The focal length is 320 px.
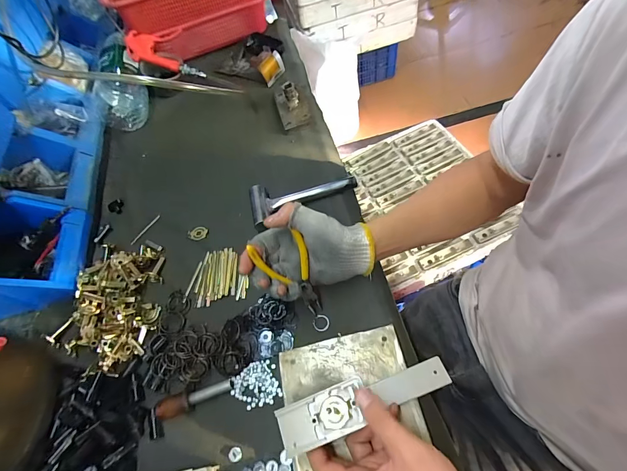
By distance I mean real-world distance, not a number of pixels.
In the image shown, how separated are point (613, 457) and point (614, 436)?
0.04m

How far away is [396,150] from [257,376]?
0.89m

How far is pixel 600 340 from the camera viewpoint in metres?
0.26

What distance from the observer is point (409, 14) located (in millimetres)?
1474

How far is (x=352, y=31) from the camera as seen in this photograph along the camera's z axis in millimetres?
1455

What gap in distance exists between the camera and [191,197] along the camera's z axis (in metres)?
0.56

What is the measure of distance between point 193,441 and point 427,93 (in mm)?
2093

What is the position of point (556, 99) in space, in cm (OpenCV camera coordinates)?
(19.7, -11.0, 25.9)

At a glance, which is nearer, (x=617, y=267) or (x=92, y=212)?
(x=617, y=267)

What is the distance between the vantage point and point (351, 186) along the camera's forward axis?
1.716ft

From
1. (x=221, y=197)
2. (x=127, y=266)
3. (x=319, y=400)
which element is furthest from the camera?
(x=221, y=197)

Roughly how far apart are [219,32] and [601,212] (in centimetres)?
83.9

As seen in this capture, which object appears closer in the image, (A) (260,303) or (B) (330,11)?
(A) (260,303)

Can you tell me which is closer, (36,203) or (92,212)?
(36,203)

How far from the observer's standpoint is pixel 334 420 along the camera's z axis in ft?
1.01

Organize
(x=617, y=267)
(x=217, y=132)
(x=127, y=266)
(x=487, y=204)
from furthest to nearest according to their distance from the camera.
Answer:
(x=217, y=132), (x=127, y=266), (x=487, y=204), (x=617, y=267)

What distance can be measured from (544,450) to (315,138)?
57.2 cm

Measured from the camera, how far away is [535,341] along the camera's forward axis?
35.1 cm

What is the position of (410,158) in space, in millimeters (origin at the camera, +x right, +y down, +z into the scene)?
(322, -254, 1054)

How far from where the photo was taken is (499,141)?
35.0cm

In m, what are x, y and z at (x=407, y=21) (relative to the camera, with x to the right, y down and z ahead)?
(0.444, -1.006, 1.495)

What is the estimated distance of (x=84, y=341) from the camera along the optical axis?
17.99 inches

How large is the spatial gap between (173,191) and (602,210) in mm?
584
